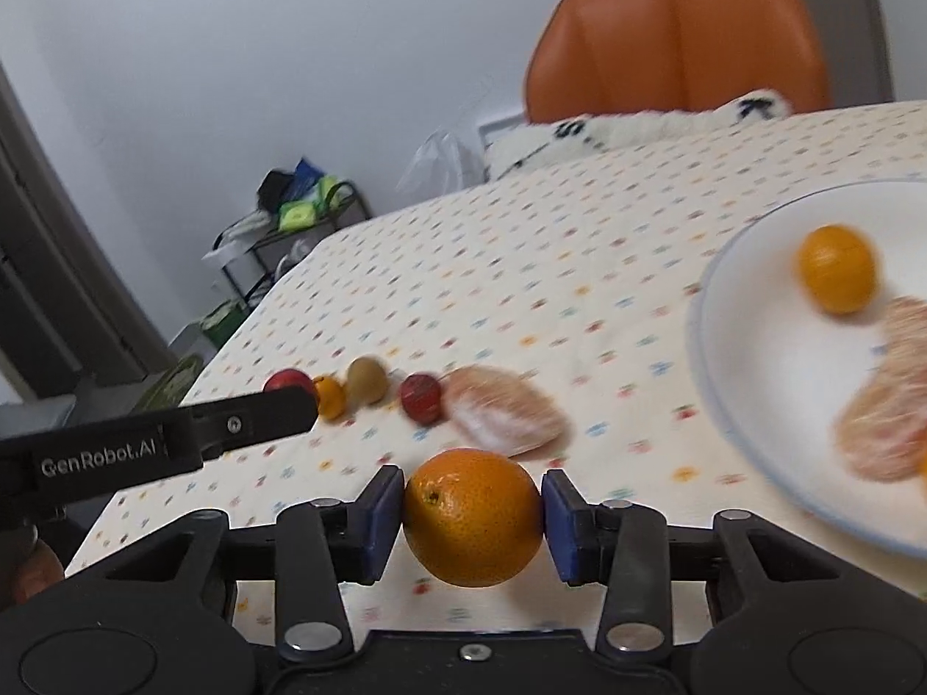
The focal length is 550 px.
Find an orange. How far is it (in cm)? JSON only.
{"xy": [473, 517], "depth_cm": 11.9}
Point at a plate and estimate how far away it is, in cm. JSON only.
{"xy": [739, 377], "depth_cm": 18.1}
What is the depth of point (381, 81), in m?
1.645
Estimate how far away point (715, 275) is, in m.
0.209
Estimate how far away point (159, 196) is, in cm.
212.3
